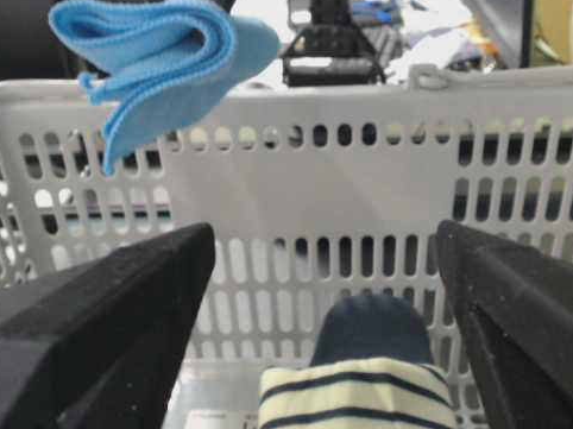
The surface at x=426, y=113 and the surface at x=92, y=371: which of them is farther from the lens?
the surface at x=426, y=113
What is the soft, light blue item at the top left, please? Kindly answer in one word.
Cloth
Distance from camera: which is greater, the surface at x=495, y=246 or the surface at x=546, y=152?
the surface at x=546, y=152
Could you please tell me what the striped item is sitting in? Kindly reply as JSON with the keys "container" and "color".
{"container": "basket", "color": "white"}
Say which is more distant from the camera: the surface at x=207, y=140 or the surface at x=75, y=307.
the surface at x=207, y=140
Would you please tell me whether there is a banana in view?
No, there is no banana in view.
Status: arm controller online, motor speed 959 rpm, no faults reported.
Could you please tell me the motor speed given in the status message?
The motor speed is 959 rpm.
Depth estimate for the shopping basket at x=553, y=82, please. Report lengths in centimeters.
~38.9 centimetres
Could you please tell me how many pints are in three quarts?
Six pints
